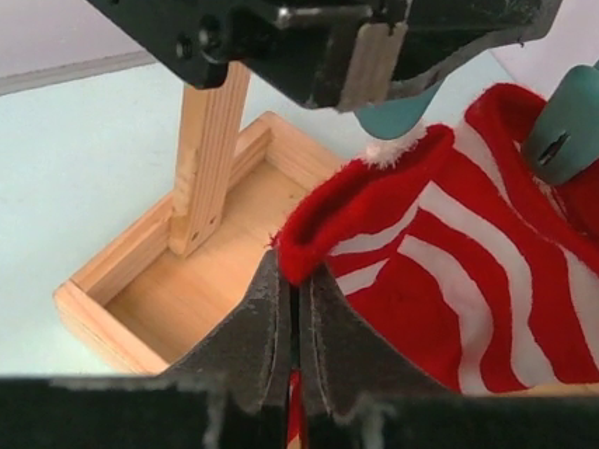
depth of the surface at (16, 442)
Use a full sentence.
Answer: The estimated depth of the surface at (16, 442) from the camera is 32 millimeters.
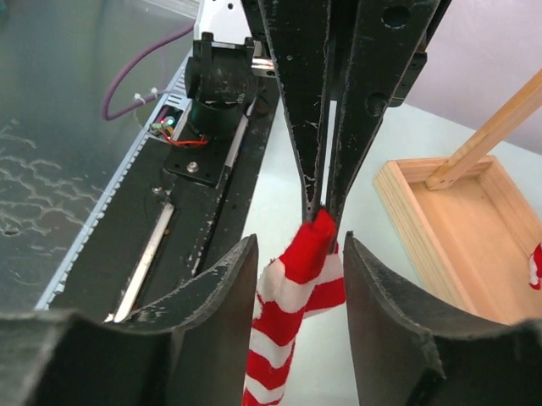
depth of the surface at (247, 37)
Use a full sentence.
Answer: The estimated depth of the surface at (247, 37) from the camera is 409 millimeters.
